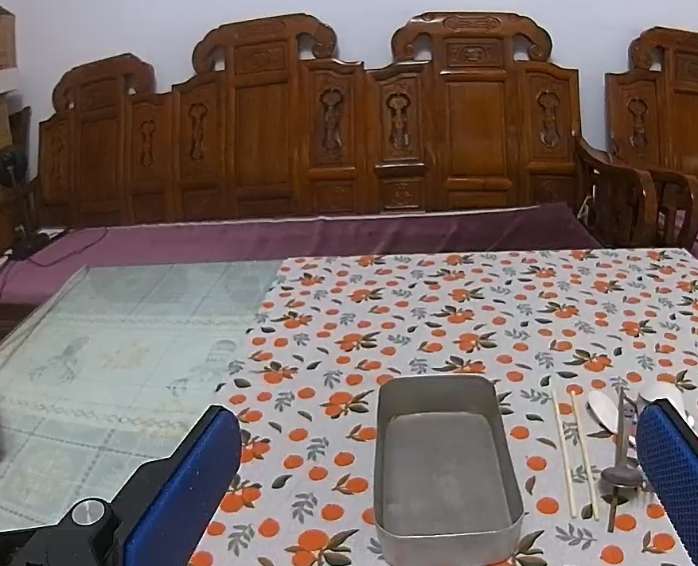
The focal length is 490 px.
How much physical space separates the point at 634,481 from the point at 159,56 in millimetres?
1882

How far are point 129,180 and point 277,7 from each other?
0.823 metres

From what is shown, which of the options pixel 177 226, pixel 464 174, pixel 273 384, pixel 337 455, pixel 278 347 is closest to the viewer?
pixel 337 455

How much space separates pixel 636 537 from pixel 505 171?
1308 millimetres

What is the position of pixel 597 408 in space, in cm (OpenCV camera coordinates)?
(27.4, 14.5, 48.7)

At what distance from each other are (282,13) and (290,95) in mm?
300

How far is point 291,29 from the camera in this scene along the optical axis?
4.852ft

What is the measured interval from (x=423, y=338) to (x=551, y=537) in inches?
14.24

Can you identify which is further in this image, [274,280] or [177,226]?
[177,226]

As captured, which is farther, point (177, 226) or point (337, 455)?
point (177, 226)

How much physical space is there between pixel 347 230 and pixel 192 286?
0.612m

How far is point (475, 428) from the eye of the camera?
1.662 feet

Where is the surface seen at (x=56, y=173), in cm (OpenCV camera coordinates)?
(-123.5, -43.0, 174.0)

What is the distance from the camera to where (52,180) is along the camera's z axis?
174.8 cm

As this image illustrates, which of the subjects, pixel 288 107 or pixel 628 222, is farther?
pixel 288 107

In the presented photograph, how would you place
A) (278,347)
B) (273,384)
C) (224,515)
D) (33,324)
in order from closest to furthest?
1. (224,515)
2. (273,384)
3. (278,347)
4. (33,324)

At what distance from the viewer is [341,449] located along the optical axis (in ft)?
1.660

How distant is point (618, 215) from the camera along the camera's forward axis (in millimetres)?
1095

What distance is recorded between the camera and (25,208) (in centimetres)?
168.4

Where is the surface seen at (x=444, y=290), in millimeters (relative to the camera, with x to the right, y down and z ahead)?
(159, 13, 809)

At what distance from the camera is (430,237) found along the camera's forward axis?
1315 millimetres

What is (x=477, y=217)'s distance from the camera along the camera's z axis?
4.689 ft

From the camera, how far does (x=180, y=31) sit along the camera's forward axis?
1.555 m
